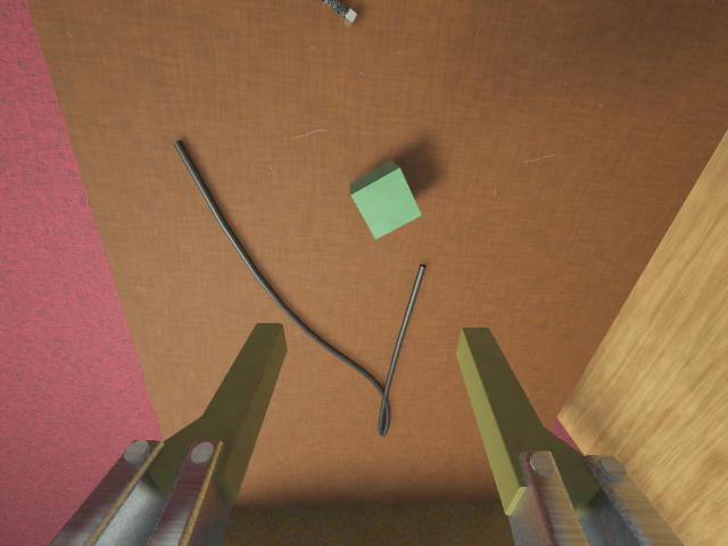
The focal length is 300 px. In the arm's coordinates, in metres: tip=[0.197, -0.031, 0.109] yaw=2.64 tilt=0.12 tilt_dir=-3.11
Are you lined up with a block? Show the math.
Block: at (385, 199)
Going straight down, the gripper lands at: (352, 209)
Gap right in the picture: about 0.023 m
Gap up in the picture: about 0.018 m
Picture right, in the arm's axes = (cos(yaw), sin(yaw)) = (cos(2.64), sin(2.64)) = (-0.877, 0.481)
Picture up, in the arm's axes = (-sin(yaw), cos(yaw)) = (-0.481, -0.877)
Move = gap right * picture right + gap up * picture up = 0.023 * (-0.877, 0.481) + 0.018 * (-0.481, -0.877) = (-0.029, -0.005) m
Goal = tip + move = (0.197, -0.031) + (-0.029, -0.005) = (0.168, -0.036) m
Distance to move = sqrt((-0.029)^2 + (-0.005)^2) = 0.029 m
Lined up (within 0.02 m)? 0.029 >= 0.02, so no
